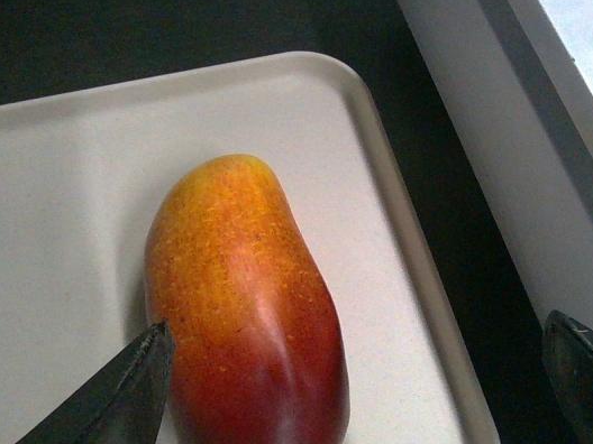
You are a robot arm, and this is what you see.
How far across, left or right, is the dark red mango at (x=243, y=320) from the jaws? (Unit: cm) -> 2.9 centimetres to the left
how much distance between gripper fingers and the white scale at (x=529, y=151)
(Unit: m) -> 0.099 metres
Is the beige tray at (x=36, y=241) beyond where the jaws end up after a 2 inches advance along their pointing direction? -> yes
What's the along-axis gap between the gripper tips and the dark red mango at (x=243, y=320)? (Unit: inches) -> 0.9 inches
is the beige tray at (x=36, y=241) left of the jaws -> yes
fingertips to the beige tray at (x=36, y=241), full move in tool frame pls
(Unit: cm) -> 12.9 centimetres to the left, 3.0 centimetres down, 9.3 centimetres forward
